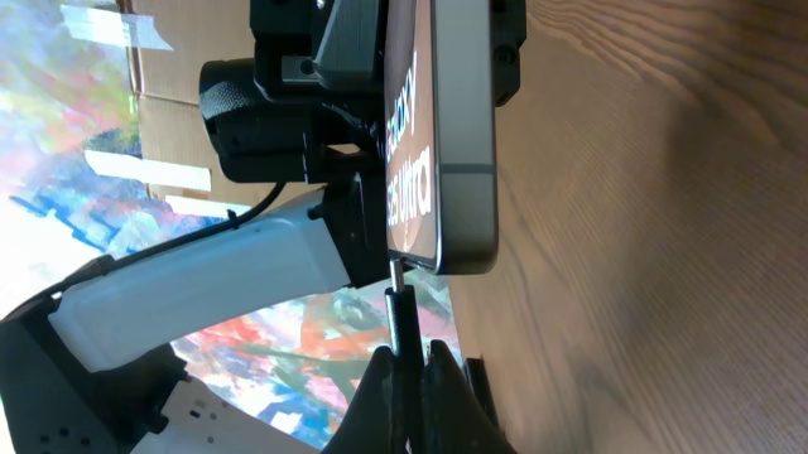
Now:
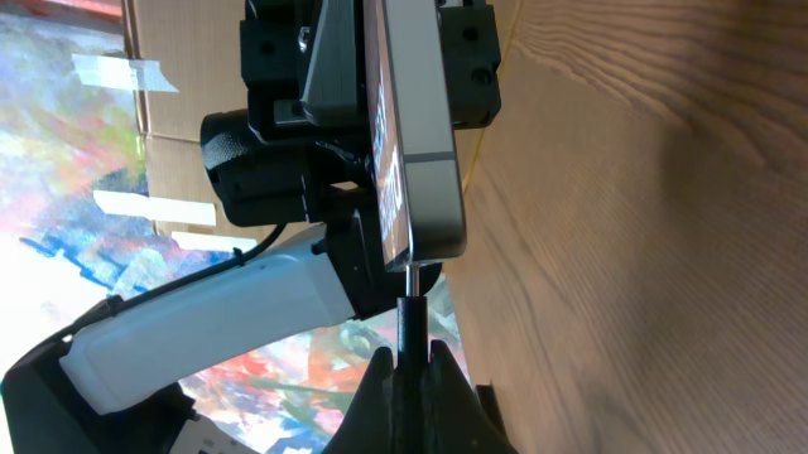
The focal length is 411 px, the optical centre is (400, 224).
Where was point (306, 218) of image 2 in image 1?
[305, 179]
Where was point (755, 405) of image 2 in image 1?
[745, 384]
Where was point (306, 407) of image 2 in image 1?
[297, 374]
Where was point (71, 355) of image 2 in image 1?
[60, 311]
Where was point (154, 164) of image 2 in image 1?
[148, 125]
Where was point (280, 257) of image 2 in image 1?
[276, 221]
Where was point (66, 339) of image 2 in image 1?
[55, 296]
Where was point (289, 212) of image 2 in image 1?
[288, 171]
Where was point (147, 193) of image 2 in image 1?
[140, 155]
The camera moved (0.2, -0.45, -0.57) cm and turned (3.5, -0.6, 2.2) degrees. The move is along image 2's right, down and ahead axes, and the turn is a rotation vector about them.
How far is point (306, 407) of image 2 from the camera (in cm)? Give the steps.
Same point in image 1: (297, 374)
Lens distortion: small
Corrected for the turn = (297, 374) rotated by (-3.5, 0.6, -2.2) degrees = (305, 407)
Parallax in x = 305 - 306 = -1 px, too small to triangulate
Estimated depth: about 113.6 cm
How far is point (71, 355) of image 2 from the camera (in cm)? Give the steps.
Same point in image 1: (60, 311)
Lens distortion: small
Corrected for the turn = (60, 311) rotated by (-3.5, 0.6, -2.2) degrees = (66, 350)
Parallax in x = 66 - 71 = -5 px, too small to triangulate
Estimated depth: about 25.5 cm
